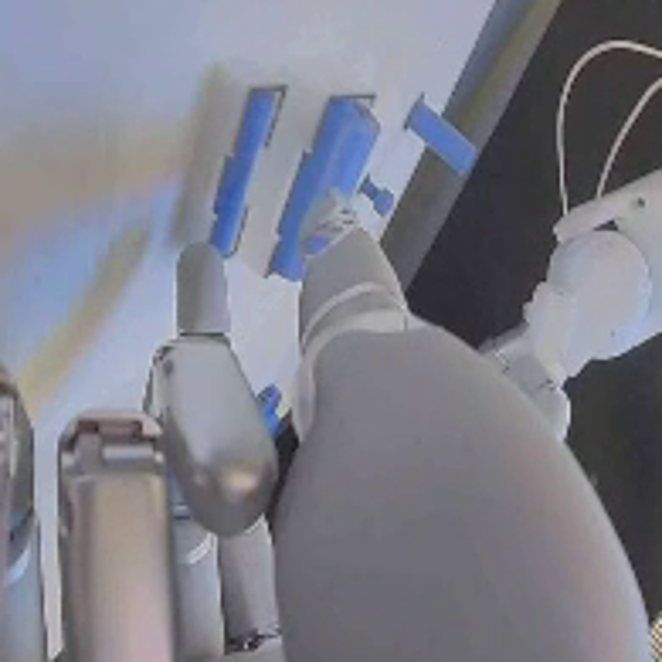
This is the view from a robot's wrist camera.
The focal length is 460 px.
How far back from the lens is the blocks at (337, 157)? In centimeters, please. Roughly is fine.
16 centimeters
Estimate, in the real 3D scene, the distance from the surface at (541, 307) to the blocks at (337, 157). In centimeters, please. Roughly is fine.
27 centimeters
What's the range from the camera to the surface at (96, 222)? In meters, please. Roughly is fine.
0.11 meters
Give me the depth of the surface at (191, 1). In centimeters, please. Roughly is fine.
10 centimeters
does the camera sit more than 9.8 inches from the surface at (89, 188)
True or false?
false
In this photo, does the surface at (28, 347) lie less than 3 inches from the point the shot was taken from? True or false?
false
